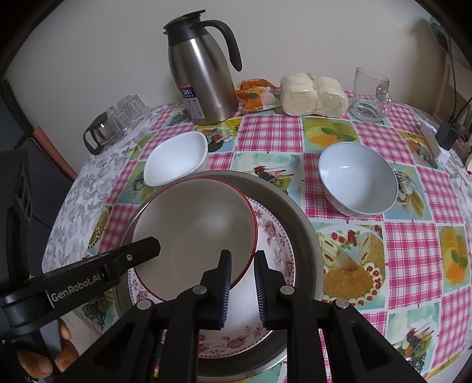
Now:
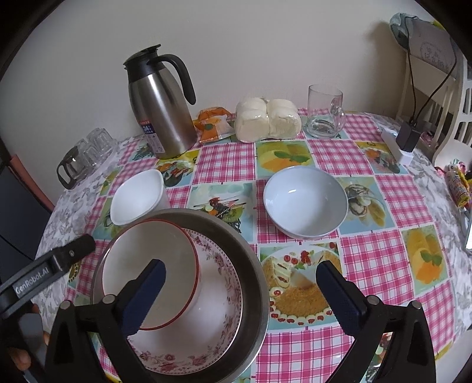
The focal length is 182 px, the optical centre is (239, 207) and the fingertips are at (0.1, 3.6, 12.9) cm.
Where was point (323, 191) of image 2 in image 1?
[374, 171]
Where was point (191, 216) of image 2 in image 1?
[242, 180]
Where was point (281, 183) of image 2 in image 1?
[334, 157]
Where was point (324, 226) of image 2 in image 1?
[374, 206]
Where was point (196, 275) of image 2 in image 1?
[254, 241]
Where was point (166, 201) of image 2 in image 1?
[207, 165]
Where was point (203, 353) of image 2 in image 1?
[239, 334]
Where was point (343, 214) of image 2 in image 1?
[393, 196]
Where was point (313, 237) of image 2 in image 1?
[363, 216]
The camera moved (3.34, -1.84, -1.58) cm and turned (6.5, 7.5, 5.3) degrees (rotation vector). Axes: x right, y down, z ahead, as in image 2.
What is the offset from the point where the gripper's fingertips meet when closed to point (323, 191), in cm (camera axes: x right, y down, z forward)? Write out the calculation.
Match in image 1: (374, 171)
Lens distortion: too large to triangulate
Estimated depth ≈ 24.8 cm
Right of the camera ≈ 12.5 cm
Down from the camera ≈ -2.4 cm
Offset = (right, down, depth) - fingertips = (12.5, -2.4, 24.8) - (0.1, 3.6, 12.9) = (12.4, -6.0, 11.9) cm
Between the fingers? no
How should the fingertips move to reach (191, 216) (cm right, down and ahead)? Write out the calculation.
Match in image 1: (242, 180)
Lens distortion: small
Without the rotation = (242, 180) rotated by (-6.5, -7.5, -5.3) degrees = (217, 202)
Shift in x = 217 - 191 = 26 px
Pixels from centre = 217 - 239 = -22 px
Depth = (focal length · move right - pixels from centre · move ahead) / shift = (182 · 3.34 - (-22) · (-1.58)) / 26 = (607.88 - 34.76) / 26 = 573.12 / 26 = 22.0 cm
Right of the camera = (x - centre x) · depth / focal length = (191 - 239) · 22.0 / 182 = -5.8 cm
Down from the camera = (y - centre y) · depth / focal length = (216 - 207) · 22.0 / 182 = 1.1 cm
Offset = (right, down, depth) - fingertips = (-5.8, 1.1, 22.0) - (0.1, 3.6, 12.9) = (-5.9, -2.5, 9.1) cm
Between the fingers? no
